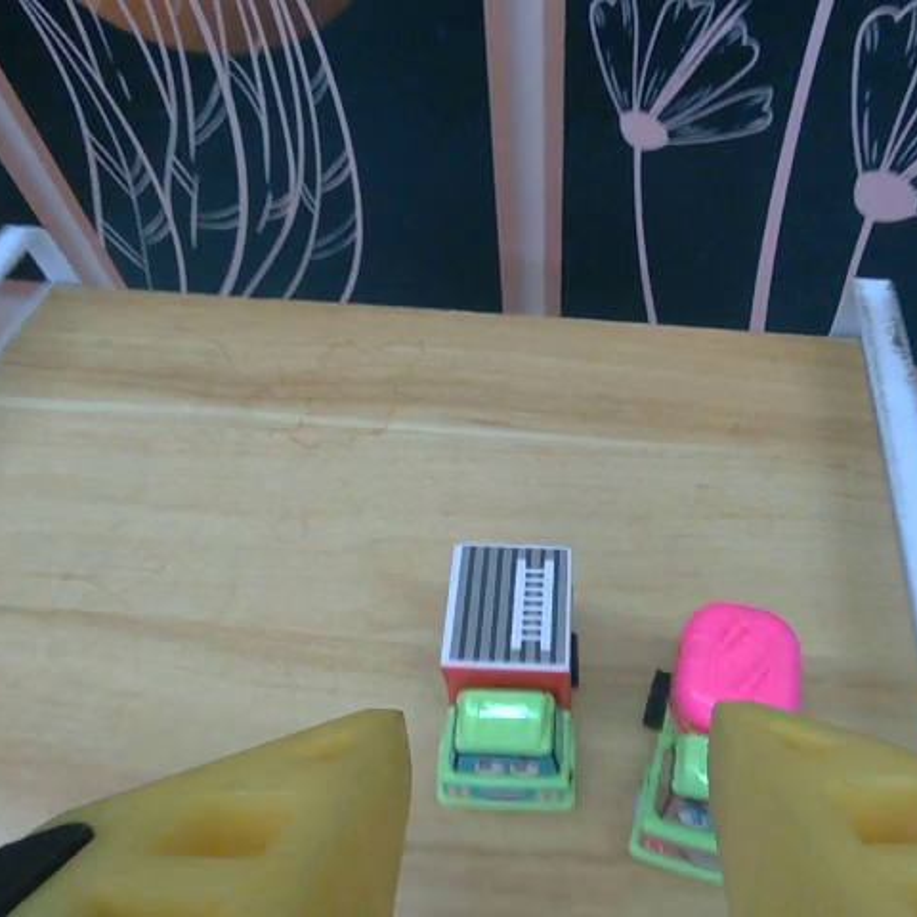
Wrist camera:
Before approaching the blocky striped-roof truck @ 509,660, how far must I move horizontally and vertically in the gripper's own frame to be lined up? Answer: 0.8 centimetres to the left and 2.9 centimetres down
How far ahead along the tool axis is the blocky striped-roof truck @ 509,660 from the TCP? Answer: 4.9 centimetres
